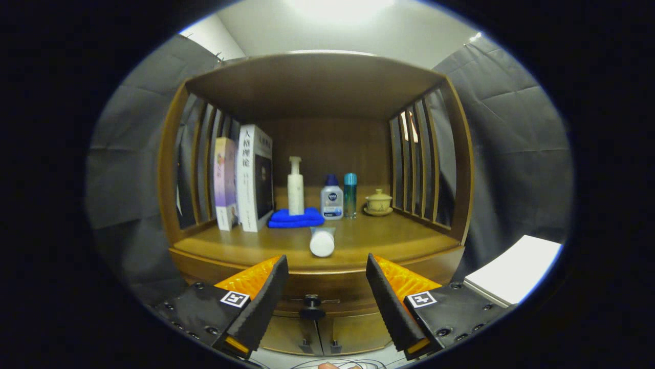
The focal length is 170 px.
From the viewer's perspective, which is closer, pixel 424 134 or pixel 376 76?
pixel 376 76

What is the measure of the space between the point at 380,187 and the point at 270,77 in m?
0.49

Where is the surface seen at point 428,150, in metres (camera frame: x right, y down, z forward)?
(0.243, -0.117, 0.361)

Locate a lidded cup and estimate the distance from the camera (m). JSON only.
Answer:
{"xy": [378, 201], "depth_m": 0.452}

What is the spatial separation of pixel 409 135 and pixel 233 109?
504 mm

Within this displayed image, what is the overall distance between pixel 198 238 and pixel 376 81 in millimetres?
526

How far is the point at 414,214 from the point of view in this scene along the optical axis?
40.4 cm

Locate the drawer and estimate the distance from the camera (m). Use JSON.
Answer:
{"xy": [327, 302], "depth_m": 0.193}

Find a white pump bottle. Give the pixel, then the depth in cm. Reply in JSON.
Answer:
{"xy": [295, 187], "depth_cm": 42.7}

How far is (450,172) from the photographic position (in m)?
0.85

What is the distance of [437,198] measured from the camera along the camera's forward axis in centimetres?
32.1

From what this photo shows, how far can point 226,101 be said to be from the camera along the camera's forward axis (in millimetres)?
301

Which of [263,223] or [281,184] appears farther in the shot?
[281,184]

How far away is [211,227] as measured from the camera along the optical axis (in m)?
0.32

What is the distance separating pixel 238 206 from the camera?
365mm

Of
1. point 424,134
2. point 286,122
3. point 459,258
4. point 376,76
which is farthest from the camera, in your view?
point 286,122

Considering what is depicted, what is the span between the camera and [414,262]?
19.8 centimetres

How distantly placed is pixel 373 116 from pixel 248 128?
0.39m

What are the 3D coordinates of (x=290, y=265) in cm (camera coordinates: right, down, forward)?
(-5.6, 11.6, 20.4)

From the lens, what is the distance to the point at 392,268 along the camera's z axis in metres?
0.11

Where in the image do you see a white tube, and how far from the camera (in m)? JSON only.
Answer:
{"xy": [322, 242], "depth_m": 0.226}

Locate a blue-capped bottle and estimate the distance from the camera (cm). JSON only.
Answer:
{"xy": [331, 197], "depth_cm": 42.8}

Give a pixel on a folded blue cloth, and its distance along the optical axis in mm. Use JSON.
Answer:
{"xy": [296, 219], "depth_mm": 375}
